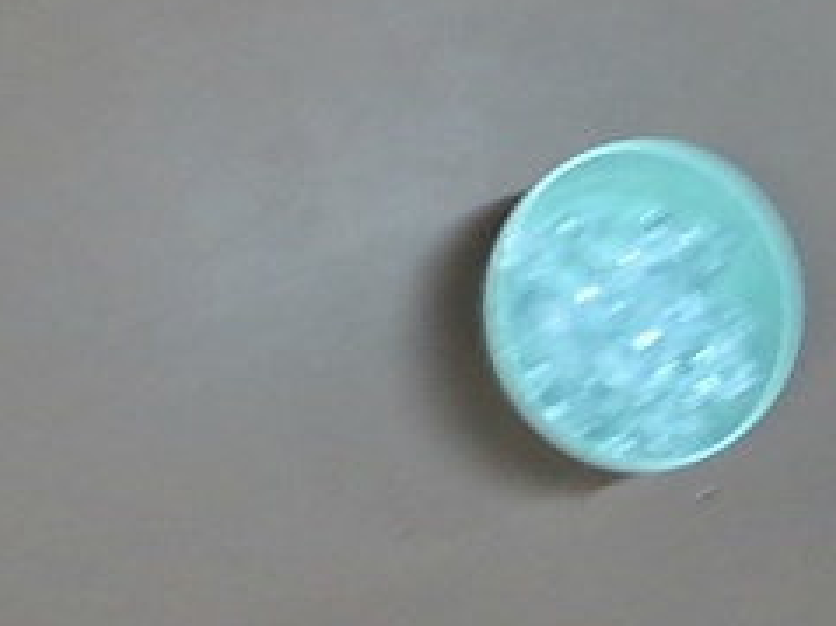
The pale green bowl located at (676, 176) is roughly 13.8 centimeters across.
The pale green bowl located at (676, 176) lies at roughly 57.0 centimeters from the camera.
